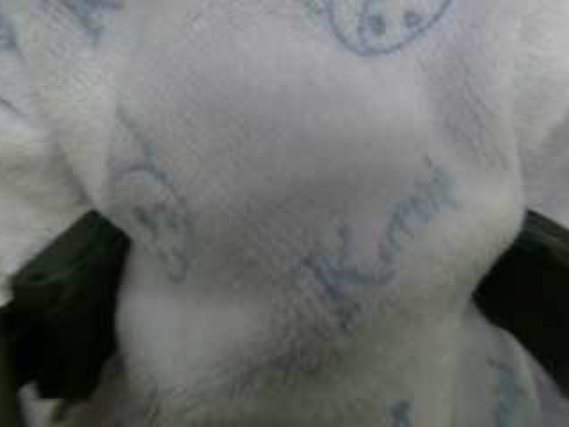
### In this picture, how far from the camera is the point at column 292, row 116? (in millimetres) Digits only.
68

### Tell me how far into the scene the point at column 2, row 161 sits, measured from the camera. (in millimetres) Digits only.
81

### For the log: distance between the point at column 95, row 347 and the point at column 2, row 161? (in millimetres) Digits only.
46

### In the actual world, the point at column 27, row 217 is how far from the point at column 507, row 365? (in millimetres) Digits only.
116

